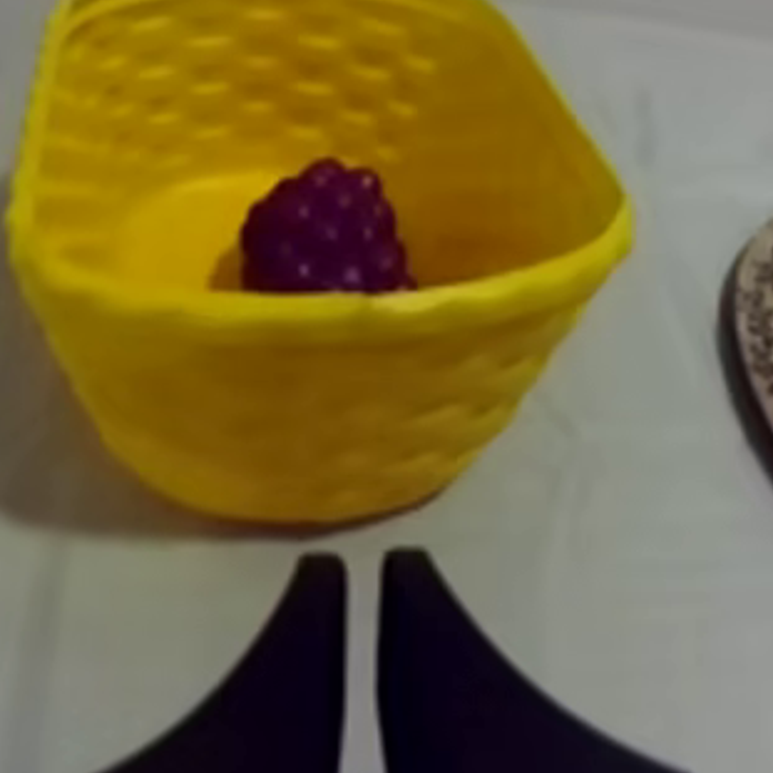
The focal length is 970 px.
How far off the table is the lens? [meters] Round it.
0.28 metres
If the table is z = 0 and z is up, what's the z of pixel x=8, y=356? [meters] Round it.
0.00 metres
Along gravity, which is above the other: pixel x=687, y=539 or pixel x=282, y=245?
pixel x=282, y=245
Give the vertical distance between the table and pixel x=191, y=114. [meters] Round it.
0.04 metres
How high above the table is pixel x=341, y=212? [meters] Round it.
0.06 metres
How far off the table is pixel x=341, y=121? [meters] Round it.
0.03 metres
